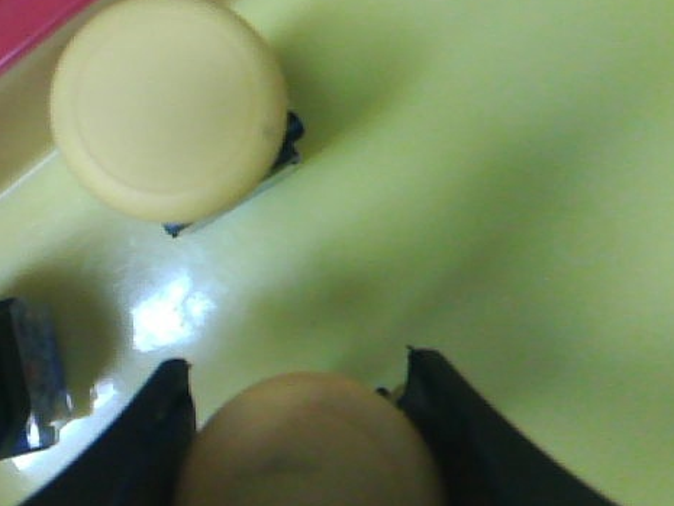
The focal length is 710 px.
distance camera the yellow button @ [168, 89]
Tell me briefly.
The yellow button @ [168, 89] is at a depth of 11.6 centimetres.

Let's figure out how wide the yellow button @ [168, 89] is. Tell me briefly.
The true width of the yellow button @ [168, 89] is 3.8 centimetres.

Camera distance of the yellow tray? Tell me briefly.
The distance from the camera to the yellow tray is 19.3 centimetres.

